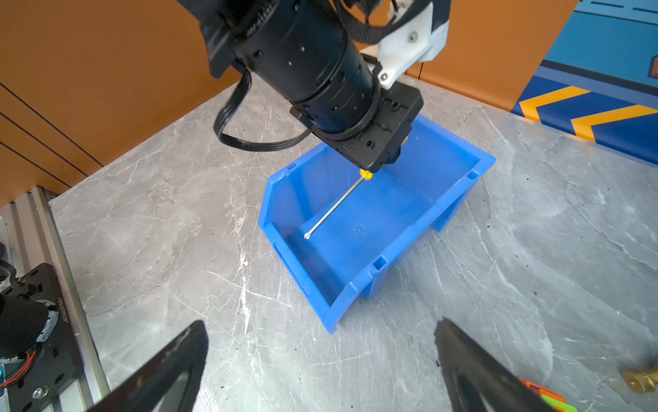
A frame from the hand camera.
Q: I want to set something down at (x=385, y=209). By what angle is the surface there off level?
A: 1 deg
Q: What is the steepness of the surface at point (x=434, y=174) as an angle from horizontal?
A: 89 deg
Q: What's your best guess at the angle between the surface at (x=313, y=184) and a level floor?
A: 88 deg
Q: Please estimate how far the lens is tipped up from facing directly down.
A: 33 deg
